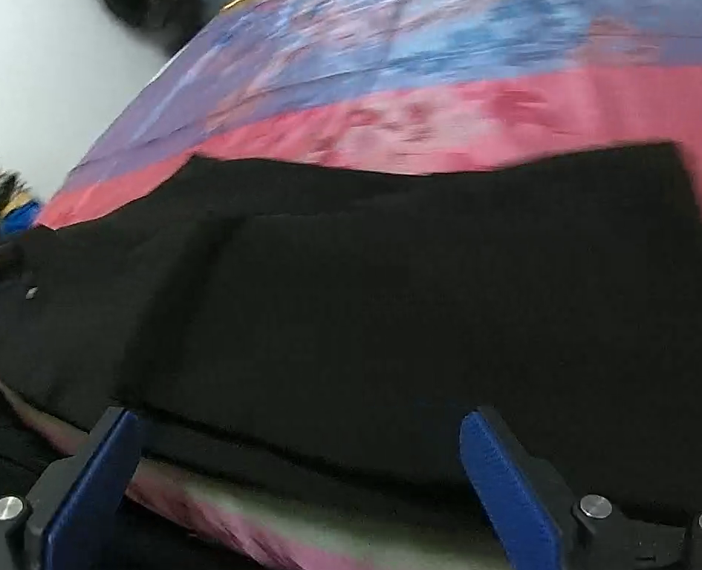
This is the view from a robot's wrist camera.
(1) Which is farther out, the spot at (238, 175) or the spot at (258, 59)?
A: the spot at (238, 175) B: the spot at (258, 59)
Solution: B
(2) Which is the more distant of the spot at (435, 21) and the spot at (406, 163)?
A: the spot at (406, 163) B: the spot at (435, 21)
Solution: B
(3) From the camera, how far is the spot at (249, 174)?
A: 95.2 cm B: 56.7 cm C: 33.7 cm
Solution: C
